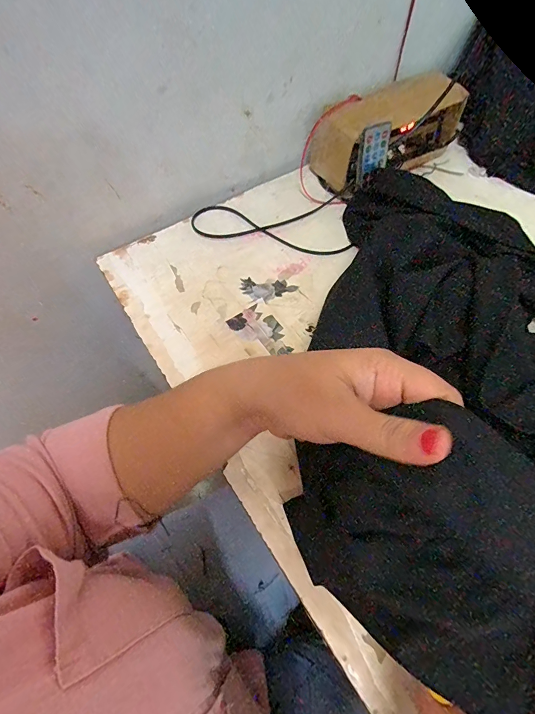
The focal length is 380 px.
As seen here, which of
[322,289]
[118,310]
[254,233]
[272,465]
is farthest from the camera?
[118,310]

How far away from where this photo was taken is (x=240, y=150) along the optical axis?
1.504 feet

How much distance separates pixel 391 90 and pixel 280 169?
0.161m

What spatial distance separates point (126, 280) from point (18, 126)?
165 millimetres

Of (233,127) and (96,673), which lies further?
(233,127)

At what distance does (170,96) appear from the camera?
0.375 metres

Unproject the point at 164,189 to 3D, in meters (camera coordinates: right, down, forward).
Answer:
(-0.121, -0.197, 0.442)

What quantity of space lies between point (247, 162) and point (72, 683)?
501 millimetres

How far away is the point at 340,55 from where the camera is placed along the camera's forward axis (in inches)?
17.21

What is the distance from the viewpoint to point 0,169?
326 mm

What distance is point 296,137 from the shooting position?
1.598 ft

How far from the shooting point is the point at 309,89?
450 mm

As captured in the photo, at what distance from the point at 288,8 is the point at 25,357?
50.3 cm

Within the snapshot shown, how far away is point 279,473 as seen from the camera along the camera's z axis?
324mm

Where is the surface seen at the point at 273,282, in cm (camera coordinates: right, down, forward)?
(0.6, -8.4, 42.4)

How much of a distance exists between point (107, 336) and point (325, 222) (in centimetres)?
34.3

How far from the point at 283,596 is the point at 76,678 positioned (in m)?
0.293

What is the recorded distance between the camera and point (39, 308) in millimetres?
470

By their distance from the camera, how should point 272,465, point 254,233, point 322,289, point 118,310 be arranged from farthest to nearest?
point 118,310 → point 254,233 → point 322,289 → point 272,465

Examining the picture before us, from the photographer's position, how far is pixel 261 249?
0.449 meters

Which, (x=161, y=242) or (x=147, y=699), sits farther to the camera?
(x=161, y=242)

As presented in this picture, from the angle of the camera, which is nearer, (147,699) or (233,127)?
(147,699)

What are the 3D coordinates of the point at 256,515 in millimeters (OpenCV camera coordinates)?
(-9, 129, 306)
